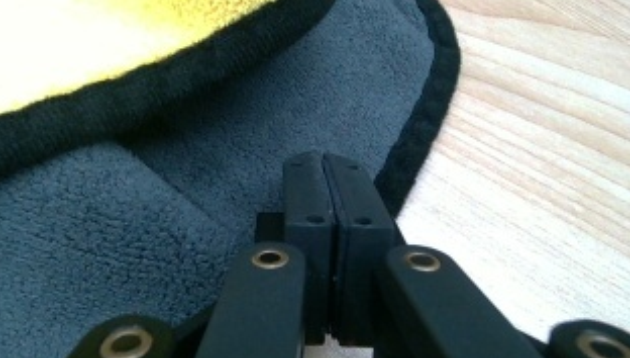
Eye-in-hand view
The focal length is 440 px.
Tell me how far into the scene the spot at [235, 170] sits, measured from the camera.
10cm

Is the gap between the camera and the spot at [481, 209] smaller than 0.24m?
yes

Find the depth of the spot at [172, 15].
10cm

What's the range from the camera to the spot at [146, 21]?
10cm

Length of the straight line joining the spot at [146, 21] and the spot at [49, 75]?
3cm

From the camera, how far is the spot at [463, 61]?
15cm

